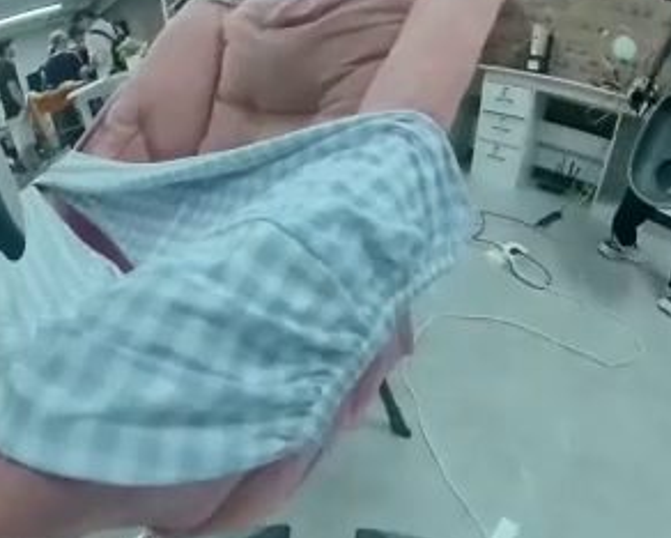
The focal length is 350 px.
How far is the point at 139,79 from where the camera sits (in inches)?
23.21

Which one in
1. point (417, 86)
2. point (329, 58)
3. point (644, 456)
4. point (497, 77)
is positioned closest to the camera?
point (417, 86)

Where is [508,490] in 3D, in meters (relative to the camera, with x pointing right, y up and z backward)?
(0.383, -0.456, -0.594)

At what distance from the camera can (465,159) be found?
2.686 metres

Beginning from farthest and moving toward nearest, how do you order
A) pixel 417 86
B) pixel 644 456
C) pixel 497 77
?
pixel 497 77 → pixel 644 456 → pixel 417 86

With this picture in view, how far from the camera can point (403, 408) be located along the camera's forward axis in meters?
0.795

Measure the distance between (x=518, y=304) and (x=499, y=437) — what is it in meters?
0.581

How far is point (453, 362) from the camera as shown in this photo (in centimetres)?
92.3

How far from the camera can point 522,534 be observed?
0.509 meters

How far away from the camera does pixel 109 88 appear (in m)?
1.386

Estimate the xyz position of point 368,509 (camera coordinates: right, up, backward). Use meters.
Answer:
(0.070, -0.473, -0.577)

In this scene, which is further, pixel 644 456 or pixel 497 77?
pixel 497 77

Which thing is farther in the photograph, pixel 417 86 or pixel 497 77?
pixel 497 77

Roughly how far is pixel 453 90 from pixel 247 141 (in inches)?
15.57

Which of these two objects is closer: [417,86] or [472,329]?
[417,86]

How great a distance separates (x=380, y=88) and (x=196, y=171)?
0.208 meters

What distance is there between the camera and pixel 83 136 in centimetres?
55.2

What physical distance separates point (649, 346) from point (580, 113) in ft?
5.679

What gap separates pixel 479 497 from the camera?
58.7 cm

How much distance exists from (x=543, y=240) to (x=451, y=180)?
5.200 ft

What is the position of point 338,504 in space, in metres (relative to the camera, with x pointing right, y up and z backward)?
(0.009, -0.468, -0.586)

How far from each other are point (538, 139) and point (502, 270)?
5.015ft

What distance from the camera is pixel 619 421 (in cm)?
72.3
